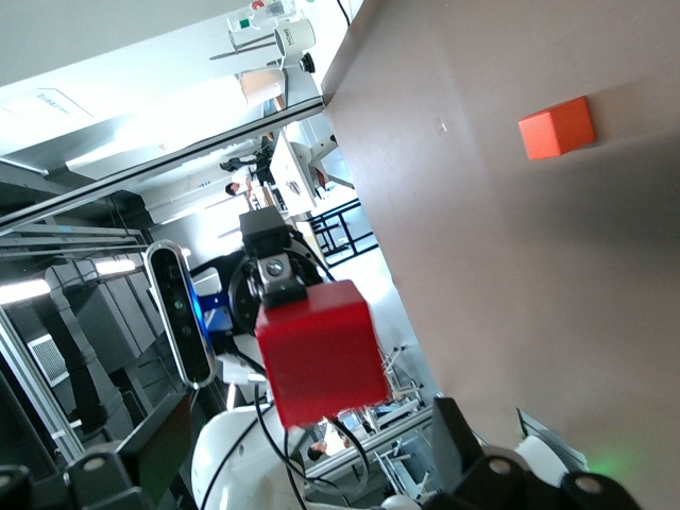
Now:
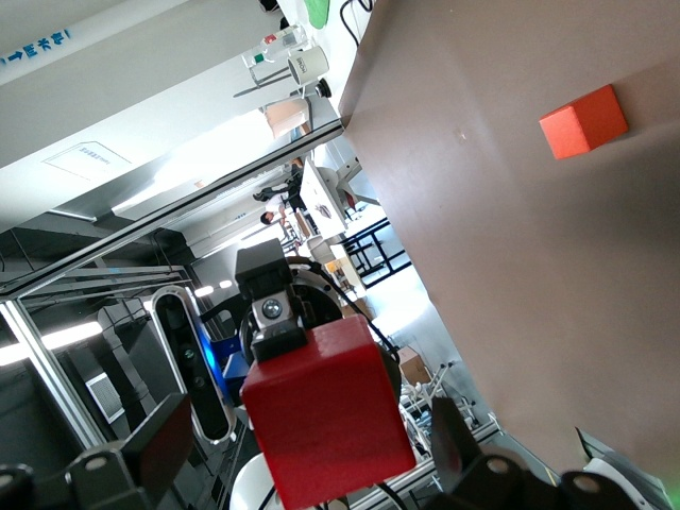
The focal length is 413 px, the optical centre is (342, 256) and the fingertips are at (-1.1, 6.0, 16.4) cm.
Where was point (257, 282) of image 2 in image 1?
[261, 243]
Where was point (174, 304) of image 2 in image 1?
[169, 258]
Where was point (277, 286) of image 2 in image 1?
[279, 249]
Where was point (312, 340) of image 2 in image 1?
[312, 296]
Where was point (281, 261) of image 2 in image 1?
[282, 228]
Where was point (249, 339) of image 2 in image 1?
[239, 295]
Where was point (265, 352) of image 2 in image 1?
[272, 302]
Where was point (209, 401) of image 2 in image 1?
[194, 348]
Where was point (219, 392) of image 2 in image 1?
[204, 341]
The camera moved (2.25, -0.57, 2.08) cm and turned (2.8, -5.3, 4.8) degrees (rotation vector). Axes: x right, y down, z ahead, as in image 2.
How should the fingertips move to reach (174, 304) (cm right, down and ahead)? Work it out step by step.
In image 1: (169, 258)
Lens distortion: small
Without the rotation = (169, 258) rotated by (-2.8, 5.3, -4.8) degrees = (214, 290)
Disparity in x = 214 - 174 = 40 px
Pixels from centre = 214 - 342 = -128 px
Depth = (focal length * move right - pixels from centre * move ahead) / disparity = (413 * 2.25 - (-128) * 2.08) / 40 = (929.25 - (-266.24)) / 40 = 1195.49 / 40 = 29.9 cm
Right of the camera = (x - centre x) * depth / focal length = (174 - 342) * 29.9 / 413 = -12.2 cm
Down from the camera = (y - centre y) * depth / focal length = (304 - 256) * 29.9 / 413 = 3.5 cm
Offset = (right, down, depth) - fingertips = (-12.2, 3.5, 29.9) - (-1.1, 6.0, 16.4) = (-11.1, -2.5, 13.5) cm
Is that point where the fingertips would close? no
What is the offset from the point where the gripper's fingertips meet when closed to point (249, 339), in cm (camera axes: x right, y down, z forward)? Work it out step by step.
In image 1: (239, 295)
Lens distortion: small
Without the rotation = (239, 295) rotated by (-2.8, 5.3, -4.8) degrees = (283, 321)
Disparity in x = 283 - 249 = 34 px
Pixels from centre = 283 - 342 = -59 px
Depth = (focal length * move right - pixels from centre * move ahead) / disparity = (413 * 2.25 - (-59) * 2.08) / 34 = (929.25 - (-122.72)) / 34 = 1051.97 / 34 = 30.9 cm
Right of the camera = (x - centre x) * depth / focal length = (249 - 342) * 30.9 / 413 = -7.0 cm
Down from the camera = (y - centre y) * depth / focal length = (339 - 256) * 30.9 / 413 = 6.2 cm
Offset = (right, down, depth) - fingertips = (-7.0, 6.2, 30.9) - (-1.1, 6.0, 16.4) = (-5.9, 0.2, 14.5) cm
Is that point where the fingertips would close? no
